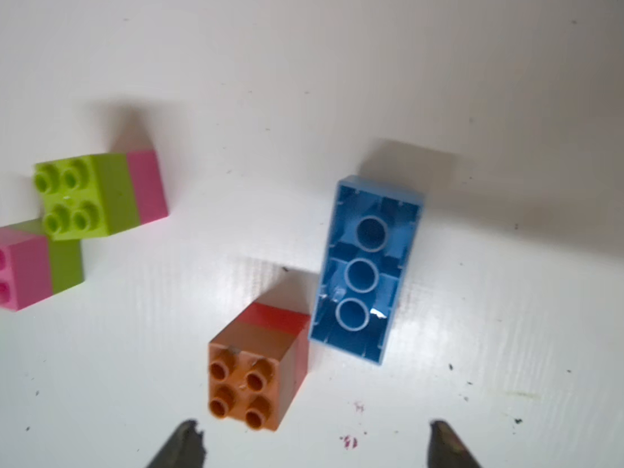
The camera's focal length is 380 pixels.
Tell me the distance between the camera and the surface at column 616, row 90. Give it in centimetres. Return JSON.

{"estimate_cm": 12.9}

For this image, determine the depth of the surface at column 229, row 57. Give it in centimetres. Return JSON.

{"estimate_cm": 16.3}

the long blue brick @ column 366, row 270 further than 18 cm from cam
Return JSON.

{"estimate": false}

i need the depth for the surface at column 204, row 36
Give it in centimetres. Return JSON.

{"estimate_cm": 16.4}

